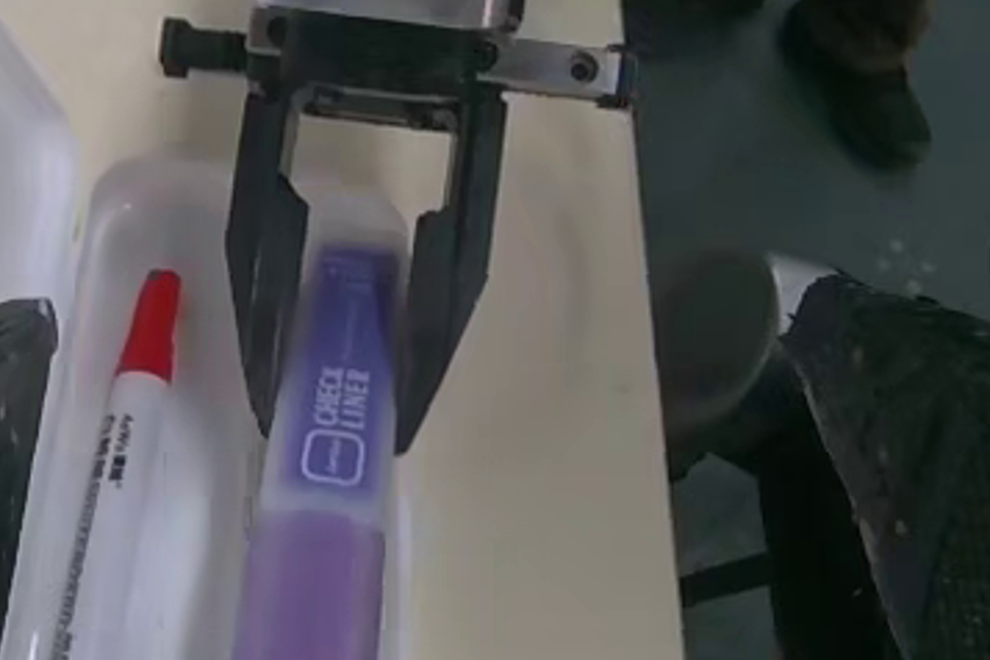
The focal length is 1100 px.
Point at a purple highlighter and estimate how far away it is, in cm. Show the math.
Position in the image: (314, 575)
Edge pixels: (265, 478), (386, 496)
Apparent size = √((386 − 265)² + (496 − 478)²) = 122 px
Actual size ≈ 2.7 cm
Distance = focal length × actual size ÷ apparent size = 1100 × 2.7 ÷ 122 = 24.3 cm
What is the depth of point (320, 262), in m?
0.262
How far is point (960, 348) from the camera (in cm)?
7.8
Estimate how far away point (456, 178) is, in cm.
22.4
